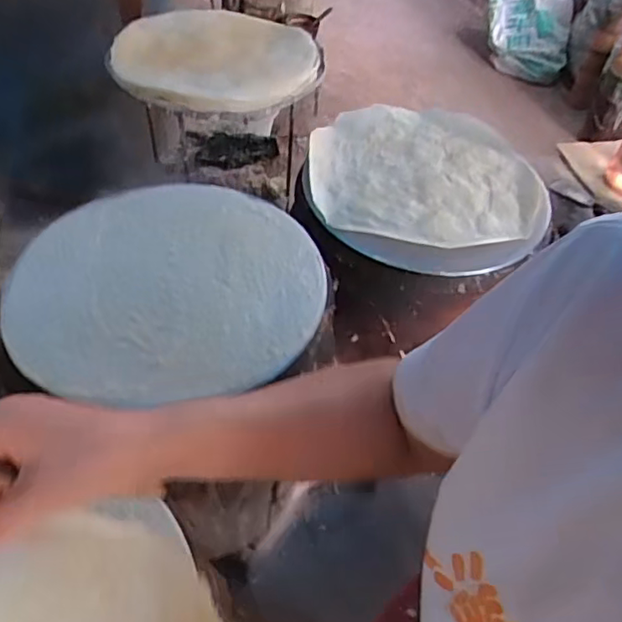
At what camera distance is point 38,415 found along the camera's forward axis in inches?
13.02

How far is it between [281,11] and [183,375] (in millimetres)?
2075

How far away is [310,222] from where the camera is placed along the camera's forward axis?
2.852 feet

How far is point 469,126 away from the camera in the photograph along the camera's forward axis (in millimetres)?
1061

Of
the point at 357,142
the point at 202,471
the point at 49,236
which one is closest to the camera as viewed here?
the point at 202,471

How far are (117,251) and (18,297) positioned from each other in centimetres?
12.9

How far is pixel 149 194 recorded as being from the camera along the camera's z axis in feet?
2.758

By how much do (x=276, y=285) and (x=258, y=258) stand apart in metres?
0.052

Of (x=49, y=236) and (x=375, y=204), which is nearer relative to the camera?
(x=49, y=236)

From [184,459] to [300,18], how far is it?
7.718 feet

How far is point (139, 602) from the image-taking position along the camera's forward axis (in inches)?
15.21

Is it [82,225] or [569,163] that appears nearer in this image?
[82,225]

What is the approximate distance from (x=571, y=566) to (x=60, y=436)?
262mm

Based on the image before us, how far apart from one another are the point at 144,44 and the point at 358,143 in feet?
1.554

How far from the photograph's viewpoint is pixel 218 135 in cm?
131.0

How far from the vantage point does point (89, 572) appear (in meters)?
0.362

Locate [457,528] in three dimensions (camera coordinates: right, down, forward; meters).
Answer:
(0.080, 0.118, 0.323)

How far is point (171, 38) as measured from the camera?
114.7 centimetres

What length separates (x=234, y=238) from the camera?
0.776 meters

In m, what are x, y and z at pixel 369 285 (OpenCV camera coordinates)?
(0.082, -0.036, 0.839)

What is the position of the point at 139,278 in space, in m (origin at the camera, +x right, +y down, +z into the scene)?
(-0.207, -0.039, 0.717)

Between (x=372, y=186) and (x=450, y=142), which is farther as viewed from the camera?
(x=450, y=142)

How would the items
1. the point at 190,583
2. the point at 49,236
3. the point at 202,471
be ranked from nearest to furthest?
the point at 202,471
the point at 190,583
the point at 49,236
